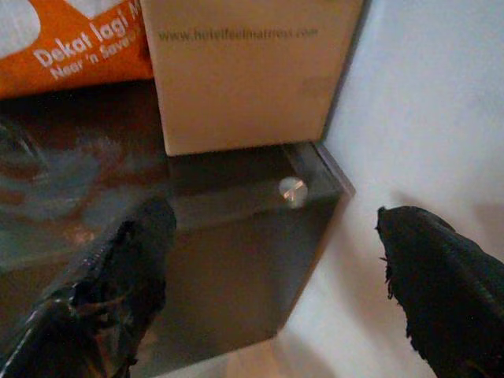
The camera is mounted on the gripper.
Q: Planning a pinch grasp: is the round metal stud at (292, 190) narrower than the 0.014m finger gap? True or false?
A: false
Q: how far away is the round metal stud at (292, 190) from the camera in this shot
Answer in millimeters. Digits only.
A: 314
